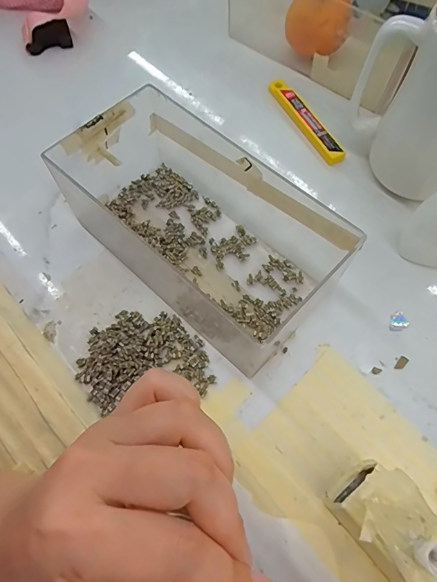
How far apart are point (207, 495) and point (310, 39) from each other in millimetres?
373

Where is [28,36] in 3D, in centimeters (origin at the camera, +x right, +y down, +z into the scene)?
(-18.0, -24.1, 38.4)

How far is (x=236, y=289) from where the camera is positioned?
28.1cm

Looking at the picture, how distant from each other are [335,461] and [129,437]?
0.137m

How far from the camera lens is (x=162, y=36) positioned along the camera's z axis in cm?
47.8

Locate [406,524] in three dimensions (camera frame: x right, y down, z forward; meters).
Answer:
(0.089, 0.111, 0.192)

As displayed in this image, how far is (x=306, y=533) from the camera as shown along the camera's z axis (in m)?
0.218

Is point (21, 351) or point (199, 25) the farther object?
point (199, 25)

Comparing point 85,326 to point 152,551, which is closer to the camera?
point 152,551

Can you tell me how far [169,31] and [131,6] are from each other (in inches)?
1.98

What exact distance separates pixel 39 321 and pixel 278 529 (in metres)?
0.194

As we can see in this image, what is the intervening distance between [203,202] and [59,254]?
0.114 m

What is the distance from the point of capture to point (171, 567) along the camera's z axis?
128 mm

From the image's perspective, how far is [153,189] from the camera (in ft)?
1.043

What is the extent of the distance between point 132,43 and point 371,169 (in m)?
0.312

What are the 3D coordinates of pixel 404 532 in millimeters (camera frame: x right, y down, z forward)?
(87, 113, 190)

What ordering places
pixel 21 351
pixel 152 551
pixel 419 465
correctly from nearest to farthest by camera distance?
1. pixel 152 551
2. pixel 419 465
3. pixel 21 351

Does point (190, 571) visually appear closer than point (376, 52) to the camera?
Yes

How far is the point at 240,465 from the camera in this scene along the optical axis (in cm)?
23.4

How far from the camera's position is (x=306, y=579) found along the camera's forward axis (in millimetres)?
211

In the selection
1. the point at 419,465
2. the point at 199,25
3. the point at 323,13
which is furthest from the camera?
the point at 199,25

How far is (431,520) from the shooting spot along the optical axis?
0.194m

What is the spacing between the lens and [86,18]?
1.358 ft
